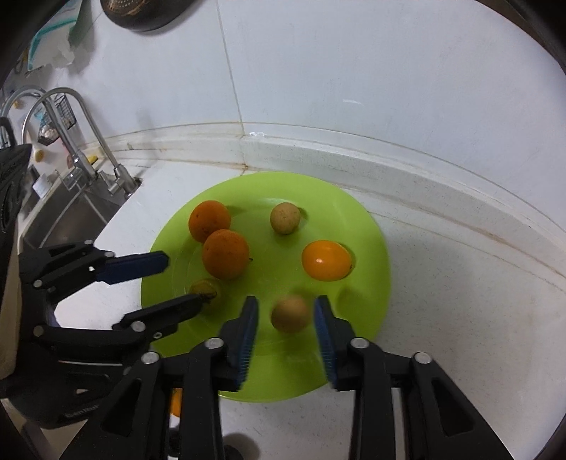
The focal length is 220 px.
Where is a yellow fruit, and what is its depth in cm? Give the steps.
Pixel: (327, 261)
Opposite edges: (301, 260), (351, 260)
Apparent size = 351 - 301 = 50 px
Actual size ≈ 3.7 cm
Distance from the camera = focal length × actual size / apparent size = 220 × 3.7 / 50 = 16.3 cm
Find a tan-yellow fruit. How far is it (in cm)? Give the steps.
Pixel: (286, 214)
Opposite edges: (285, 202), (285, 234)
Apparent size = 234 - 202 = 32 px
Actual size ≈ 2.8 cm
Distance from the camera = focal length × actual size / apparent size = 220 × 2.8 / 32 = 19.2 cm
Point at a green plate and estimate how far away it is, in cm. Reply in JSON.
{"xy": [286, 366], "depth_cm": 12.7}
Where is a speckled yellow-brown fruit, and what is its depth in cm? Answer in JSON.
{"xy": [292, 315], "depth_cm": 12.6}
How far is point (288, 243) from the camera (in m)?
0.194
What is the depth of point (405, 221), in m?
0.203
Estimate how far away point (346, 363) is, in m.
0.067
